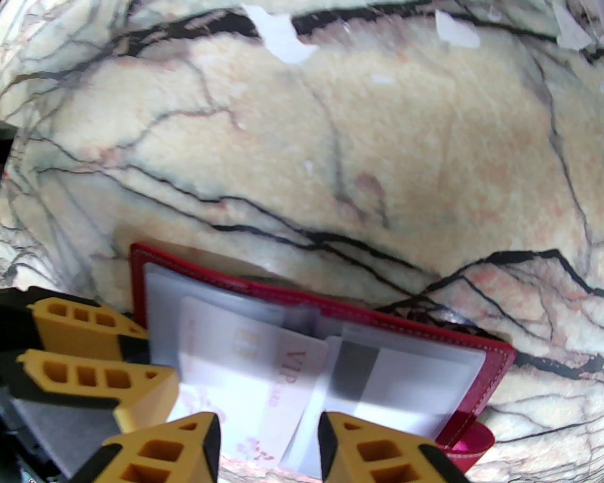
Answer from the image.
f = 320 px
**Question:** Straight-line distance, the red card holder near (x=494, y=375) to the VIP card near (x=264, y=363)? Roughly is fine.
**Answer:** ~86 millimeters.

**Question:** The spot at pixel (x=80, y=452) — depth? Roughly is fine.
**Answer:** ~73 millimeters.

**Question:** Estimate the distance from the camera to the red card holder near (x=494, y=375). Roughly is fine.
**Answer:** ~83 millimeters.

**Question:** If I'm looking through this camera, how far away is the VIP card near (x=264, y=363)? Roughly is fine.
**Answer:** ~108 millimeters.

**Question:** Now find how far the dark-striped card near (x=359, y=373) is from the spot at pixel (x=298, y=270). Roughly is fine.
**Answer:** ~41 millimeters.

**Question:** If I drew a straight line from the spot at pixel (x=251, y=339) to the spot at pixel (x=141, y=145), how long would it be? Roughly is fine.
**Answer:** ~85 millimeters.

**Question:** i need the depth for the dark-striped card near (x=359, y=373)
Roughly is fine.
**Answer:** ~97 millimeters.

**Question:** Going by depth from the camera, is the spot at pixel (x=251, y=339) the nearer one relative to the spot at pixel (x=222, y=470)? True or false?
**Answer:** True.

